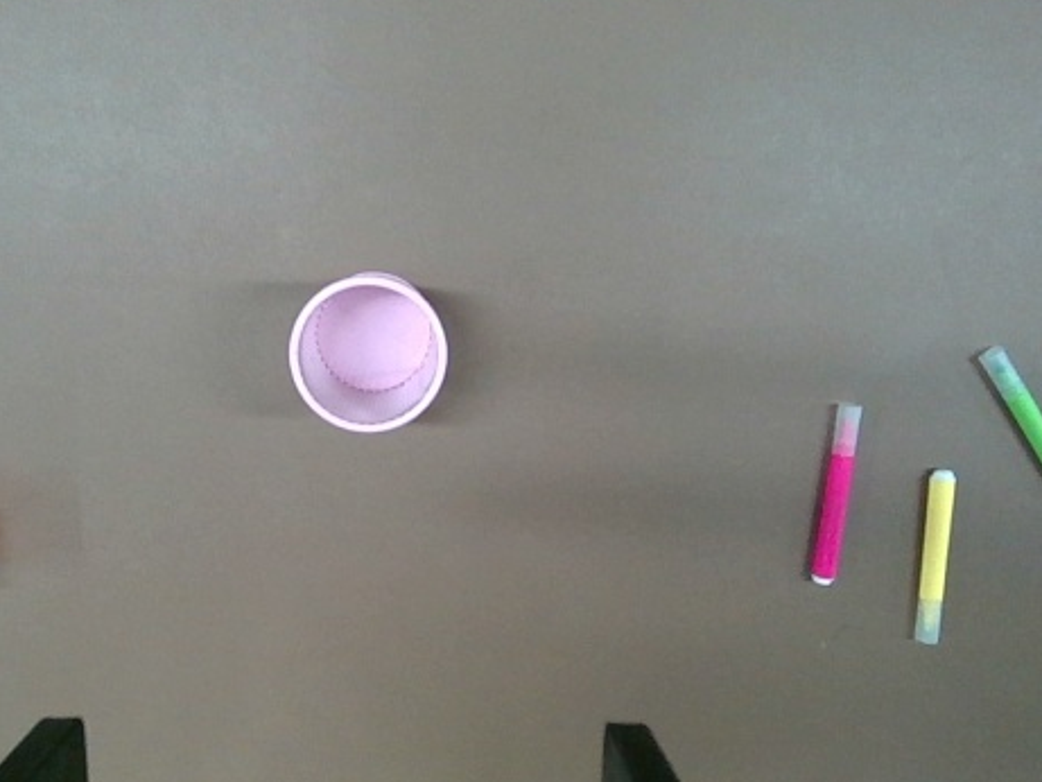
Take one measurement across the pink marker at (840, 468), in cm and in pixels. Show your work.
True span ≈ 13.2 cm
Opposite edges: (821, 585), (851, 404)
Apparent span = √((851 - 821)² + (585 - 404)²) = 183 px
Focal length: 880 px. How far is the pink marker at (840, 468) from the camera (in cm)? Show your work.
Depth = focal length · true span / apparent span = 880 · 13.2 / 183 = 63.5 cm
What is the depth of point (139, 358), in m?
0.59
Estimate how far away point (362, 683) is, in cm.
65.7
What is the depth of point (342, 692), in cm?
65.8
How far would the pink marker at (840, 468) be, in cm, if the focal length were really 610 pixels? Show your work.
Depth = focal length · true span / apparent span = 610 · 13.2 / 183 = 44.0 cm
